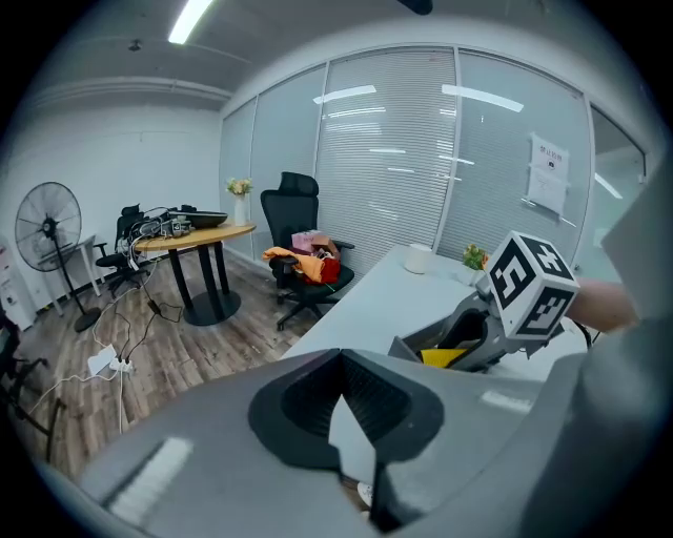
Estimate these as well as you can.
<question>How far does pixel <463, 159> lie from the point of view of this shot, in inches?</question>
<answer>About 27.9 inches</answer>
<question>how far away is pixel <387, 204> from pixel <346, 255>
I need it in inches.</question>
<answer>About 21.0 inches</answer>
<question>I want to know how far pixel <317, 340> is from the camera. I need it in inches.</question>
<answer>About 9.5 inches</answer>
<question>Work out how far pixel <317, 340> is from pixel <375, 144>. I need it in inches.</question>
<answer>About 49.7 inches</answer>
<question>If I'm looking through this camera, how far away is pixel <369, 252>, in inches?</question>
<answer>About 48.6 inches</answer>
<question>Report the depth value at pixel <203, 224>. I need it in inches.</question>
<answer>About 33.6 inches</answer>
<question>Given 20 inches, is pixel <387, 204> nearer the camera than that?</question>
<answer>No</answer>
<question>How far away from the viewer does pixel <375, 144> sit, in inches?</question>
<answer>About 36.7 inches</answer>
